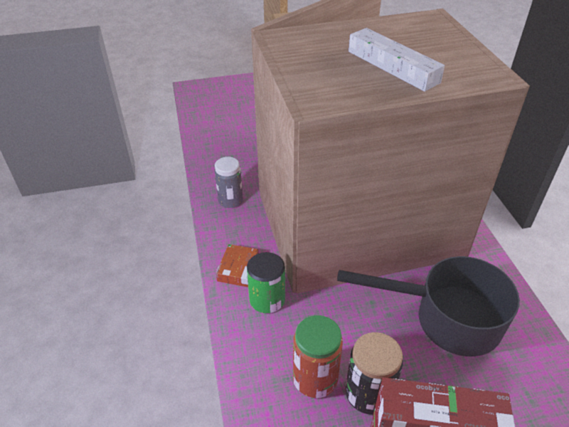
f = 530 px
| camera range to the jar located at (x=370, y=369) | 0.833m. |
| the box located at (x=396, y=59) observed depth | 0.886m. |
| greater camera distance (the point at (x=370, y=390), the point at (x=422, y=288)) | The point at (x=422, y=288). |
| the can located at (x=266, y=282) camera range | 0.997m. |
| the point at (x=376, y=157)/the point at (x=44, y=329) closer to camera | The point at (x=376, y=157). |
